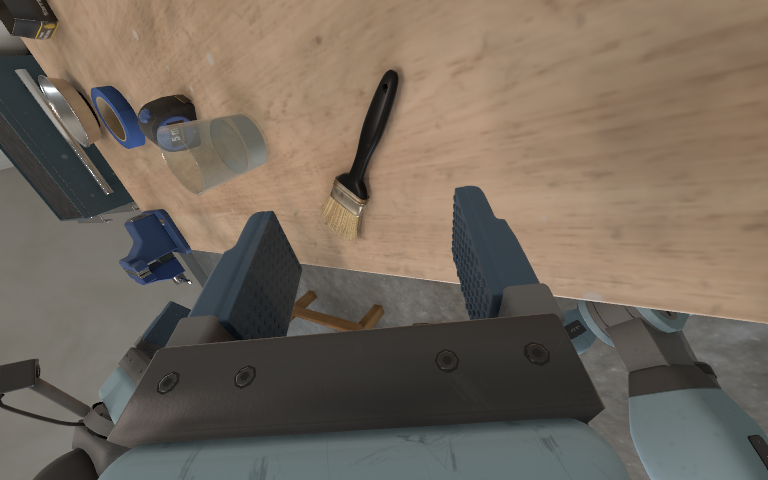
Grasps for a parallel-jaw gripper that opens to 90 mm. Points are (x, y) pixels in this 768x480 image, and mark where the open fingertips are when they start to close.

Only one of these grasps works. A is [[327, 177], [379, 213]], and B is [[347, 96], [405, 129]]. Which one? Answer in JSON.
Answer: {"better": "A", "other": "off_balance"}

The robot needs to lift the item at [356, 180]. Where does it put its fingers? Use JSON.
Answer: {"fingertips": [[331, 176], [376, 207]]}

